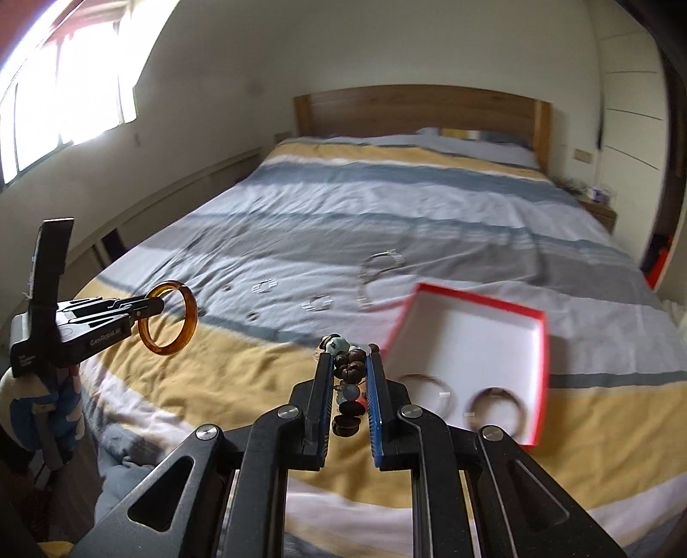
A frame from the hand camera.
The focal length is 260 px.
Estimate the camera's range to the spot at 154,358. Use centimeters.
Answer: 36.0cm
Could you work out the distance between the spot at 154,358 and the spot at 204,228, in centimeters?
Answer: 55.2cm
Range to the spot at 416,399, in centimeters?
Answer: 29.4cm
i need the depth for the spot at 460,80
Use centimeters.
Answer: 121.0cm
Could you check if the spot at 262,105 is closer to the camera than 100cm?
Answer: no
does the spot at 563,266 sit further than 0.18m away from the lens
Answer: yes
